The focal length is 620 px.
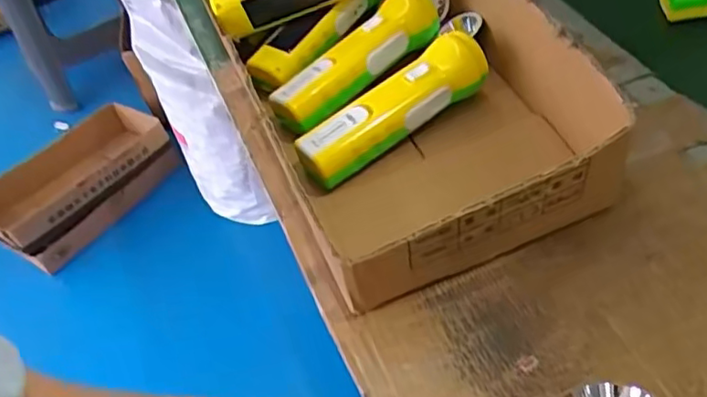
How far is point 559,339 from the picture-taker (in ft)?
1.22

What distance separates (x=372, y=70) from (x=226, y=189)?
846mm

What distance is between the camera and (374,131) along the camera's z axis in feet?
1.54

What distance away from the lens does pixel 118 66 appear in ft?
6.02

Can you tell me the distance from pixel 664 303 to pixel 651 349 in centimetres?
3.7

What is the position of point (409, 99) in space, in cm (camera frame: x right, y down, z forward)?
(4.4, -7.6, 47.8)

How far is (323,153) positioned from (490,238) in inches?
5.44

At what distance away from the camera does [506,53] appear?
53.5cm

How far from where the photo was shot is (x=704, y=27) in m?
0.59

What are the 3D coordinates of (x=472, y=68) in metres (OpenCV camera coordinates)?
(0.095, -0.102, 0.488)

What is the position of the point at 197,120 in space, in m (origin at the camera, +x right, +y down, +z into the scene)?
(-0.311, -0.156, 1.295)

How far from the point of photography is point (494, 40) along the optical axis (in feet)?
1.77

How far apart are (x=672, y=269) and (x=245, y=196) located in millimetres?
1020

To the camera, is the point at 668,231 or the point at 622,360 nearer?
the point at 622,360

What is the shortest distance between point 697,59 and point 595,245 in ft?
1.14

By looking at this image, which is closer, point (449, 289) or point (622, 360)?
point (622, 360)

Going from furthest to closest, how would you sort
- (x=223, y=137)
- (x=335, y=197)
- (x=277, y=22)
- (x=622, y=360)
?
(x=223, y=137)
(x=277, y=22)
(x=335, y=197)
(x=622, y=360)

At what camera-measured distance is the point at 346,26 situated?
0.59 m

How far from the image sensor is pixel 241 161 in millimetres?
1282

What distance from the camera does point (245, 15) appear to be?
55.0 centimetres

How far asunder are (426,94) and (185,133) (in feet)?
3.00

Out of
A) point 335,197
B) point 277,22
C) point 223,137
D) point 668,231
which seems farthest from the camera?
point 223,137

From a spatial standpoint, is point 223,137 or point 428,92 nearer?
point 428,92
